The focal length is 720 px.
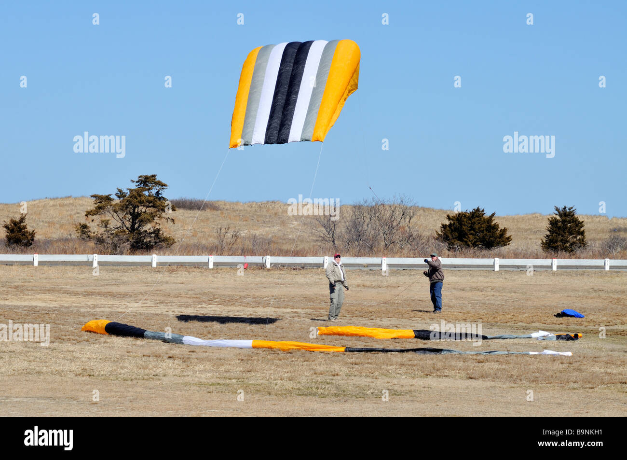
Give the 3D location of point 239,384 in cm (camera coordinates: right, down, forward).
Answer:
(-119, 250, 1170)

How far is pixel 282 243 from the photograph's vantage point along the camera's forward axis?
76812mm

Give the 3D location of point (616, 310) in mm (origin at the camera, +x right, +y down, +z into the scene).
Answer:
(10655, 2831, 25469)

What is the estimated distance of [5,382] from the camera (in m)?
11.3

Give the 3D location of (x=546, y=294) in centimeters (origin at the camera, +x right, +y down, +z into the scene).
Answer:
(996, 275, 3102)

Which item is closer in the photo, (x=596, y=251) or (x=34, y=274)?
(x=34, y=274)

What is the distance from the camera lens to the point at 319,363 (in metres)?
13.6

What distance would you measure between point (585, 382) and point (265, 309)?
44.4 ft

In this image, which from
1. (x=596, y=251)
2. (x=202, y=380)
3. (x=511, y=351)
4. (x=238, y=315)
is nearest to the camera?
(x=202, y=380)

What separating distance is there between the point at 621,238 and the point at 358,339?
197 ft

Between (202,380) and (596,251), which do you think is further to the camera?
(596,251)

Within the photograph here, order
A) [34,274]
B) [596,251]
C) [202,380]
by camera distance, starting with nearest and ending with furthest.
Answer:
[202,380] → [34,274] → [596,251]

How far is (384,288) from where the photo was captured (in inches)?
1298

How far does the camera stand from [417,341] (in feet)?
55.0

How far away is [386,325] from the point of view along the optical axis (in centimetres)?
1997

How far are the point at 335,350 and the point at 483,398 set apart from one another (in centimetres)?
479

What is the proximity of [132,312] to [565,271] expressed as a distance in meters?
25.1

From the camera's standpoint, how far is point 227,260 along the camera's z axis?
3906cm

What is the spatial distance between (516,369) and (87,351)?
8.37 metres

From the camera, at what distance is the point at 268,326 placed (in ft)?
62.8

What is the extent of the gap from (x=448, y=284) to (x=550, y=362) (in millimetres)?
20409

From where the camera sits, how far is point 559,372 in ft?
42.1

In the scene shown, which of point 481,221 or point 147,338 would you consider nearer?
point 147,338
